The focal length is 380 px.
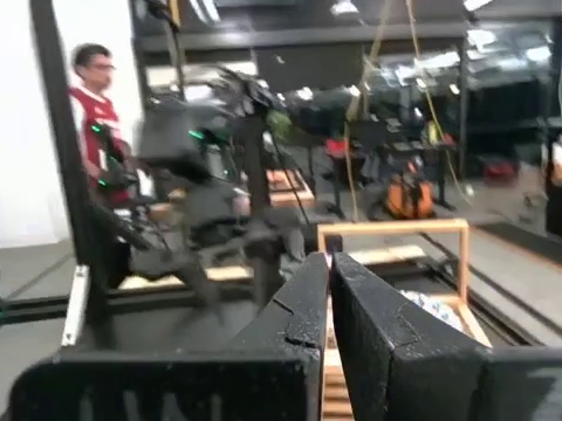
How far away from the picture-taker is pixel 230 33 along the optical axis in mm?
4065

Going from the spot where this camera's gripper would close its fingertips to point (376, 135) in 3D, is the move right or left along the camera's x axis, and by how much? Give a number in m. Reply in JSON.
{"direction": "right", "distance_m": 0.892}

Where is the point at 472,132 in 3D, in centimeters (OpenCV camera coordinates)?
(235.5, -95.7, 454.0)

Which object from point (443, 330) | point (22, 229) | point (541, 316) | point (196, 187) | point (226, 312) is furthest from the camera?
point (22, 229)

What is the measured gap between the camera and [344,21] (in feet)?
13.541

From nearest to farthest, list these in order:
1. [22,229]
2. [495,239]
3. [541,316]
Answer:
[541,316] → [495,239] → [22,229]

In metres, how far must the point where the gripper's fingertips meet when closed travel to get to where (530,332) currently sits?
0.599

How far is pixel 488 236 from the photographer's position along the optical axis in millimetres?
3246

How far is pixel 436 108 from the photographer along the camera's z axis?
4436mm

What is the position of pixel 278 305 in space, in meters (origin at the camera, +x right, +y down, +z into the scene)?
(0.000, 0.018, 0.073)

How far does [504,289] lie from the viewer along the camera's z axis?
2312 mm

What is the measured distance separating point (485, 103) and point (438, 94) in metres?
0.624

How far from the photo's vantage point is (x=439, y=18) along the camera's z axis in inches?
165.96

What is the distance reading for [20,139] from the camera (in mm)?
3493

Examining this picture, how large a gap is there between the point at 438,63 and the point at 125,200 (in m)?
3.896

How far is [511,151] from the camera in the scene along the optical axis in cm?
462.5

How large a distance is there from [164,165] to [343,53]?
4280mm

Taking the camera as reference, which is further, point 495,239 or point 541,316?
point 495,239

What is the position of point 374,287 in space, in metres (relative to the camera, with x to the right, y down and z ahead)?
(0.020, 0.016, 0.081)

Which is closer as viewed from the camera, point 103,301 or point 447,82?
point 103,301

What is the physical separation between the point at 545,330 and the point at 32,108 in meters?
4.175

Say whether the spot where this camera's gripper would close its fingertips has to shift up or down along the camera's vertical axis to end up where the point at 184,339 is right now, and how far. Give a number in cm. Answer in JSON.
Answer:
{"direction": "down", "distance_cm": 20.2}

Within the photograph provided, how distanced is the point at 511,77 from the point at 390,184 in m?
2.294

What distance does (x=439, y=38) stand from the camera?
13.997 ft

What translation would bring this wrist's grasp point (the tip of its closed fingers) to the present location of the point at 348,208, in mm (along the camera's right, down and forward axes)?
(662, -36, 3683)

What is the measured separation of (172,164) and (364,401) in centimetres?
33.3

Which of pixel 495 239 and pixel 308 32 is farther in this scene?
pixel 308 32
